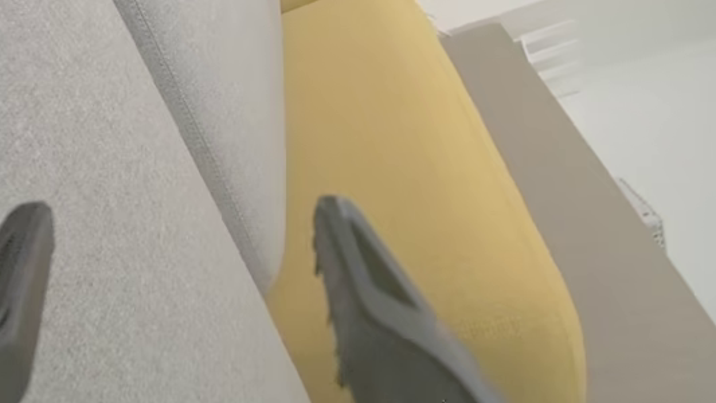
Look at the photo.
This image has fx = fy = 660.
**Question:** How far away from the viewer does pixel (636, 293) sit? Answer in cm. Round it. Don't use digits.
**Answer:** One hundred nineteen centimetres

**Question:** How far away from the viewer does pixel (348, 305) sit? Answer in cm. Round it. Don't use digits.
**Answer:** Nine centimetres

**Question:** How far away from the viewer does pixel (214, 370) sit? Answer in cm. Round it. Don't use digits.
**Answer:** Thirty-eight centimetres

